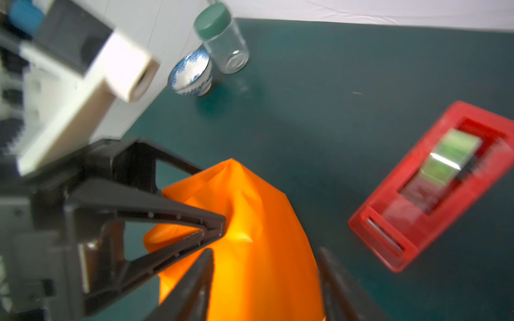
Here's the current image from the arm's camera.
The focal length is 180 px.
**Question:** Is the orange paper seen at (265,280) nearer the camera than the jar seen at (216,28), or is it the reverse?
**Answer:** The orange paper, I think.

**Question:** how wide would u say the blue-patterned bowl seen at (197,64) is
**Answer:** Around 11.0 cm, I'd say.

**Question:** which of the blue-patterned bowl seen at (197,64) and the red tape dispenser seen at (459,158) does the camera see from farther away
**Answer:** It's the blue-patterned bowl.

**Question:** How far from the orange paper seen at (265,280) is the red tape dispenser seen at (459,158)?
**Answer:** approx 17.6 cm

